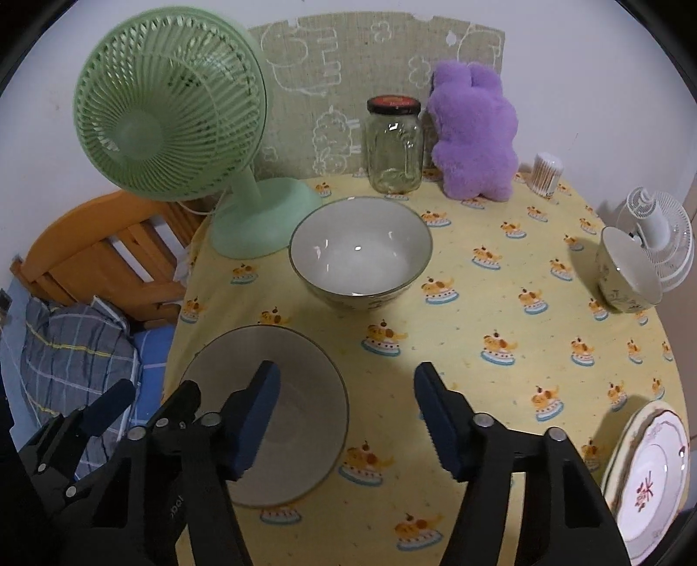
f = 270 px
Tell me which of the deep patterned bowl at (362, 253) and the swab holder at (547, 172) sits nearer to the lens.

Going with the deep patterned bowl.

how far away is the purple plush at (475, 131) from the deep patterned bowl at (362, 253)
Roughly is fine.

Somewhere around 24 cm.

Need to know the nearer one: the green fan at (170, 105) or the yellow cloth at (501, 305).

That's the green fan.

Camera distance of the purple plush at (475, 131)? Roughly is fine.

The camera is 28 cm from the purple plush at (475, 131).

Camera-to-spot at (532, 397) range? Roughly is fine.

About 19 cm.

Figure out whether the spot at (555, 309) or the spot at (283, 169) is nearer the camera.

The spot at (555, 309) is in front.

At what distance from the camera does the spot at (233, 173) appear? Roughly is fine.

I'd estimate 22 cm.

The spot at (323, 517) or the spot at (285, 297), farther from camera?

Looks like the spot at (285, 297).

